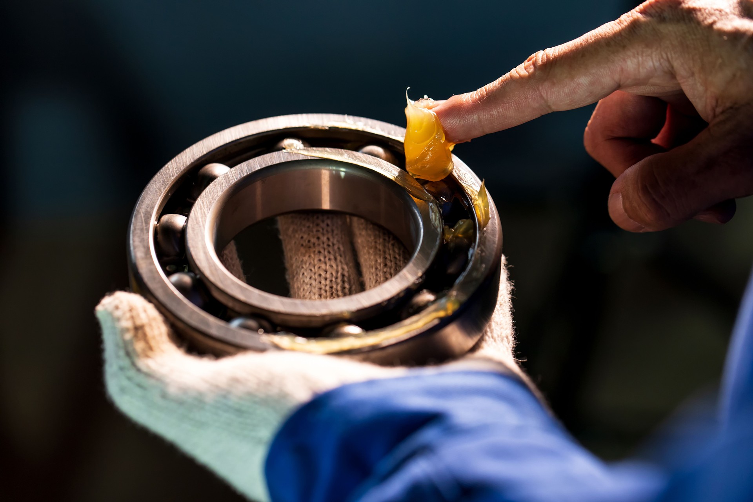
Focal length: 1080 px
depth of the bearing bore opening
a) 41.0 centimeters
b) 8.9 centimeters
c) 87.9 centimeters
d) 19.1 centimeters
a
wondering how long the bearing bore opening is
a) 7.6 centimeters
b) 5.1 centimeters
a
